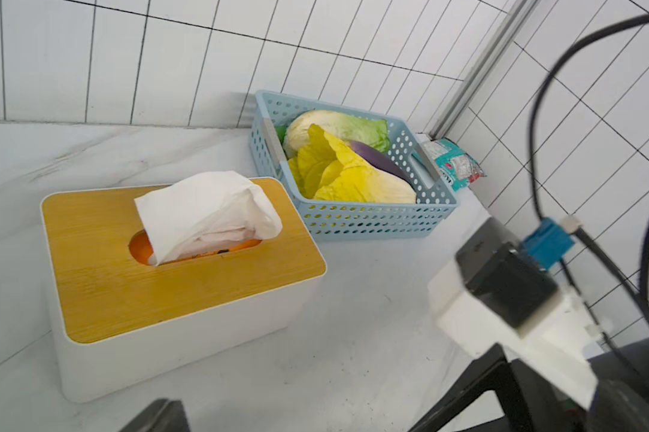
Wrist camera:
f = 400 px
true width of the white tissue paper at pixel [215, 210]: 6.6 cm
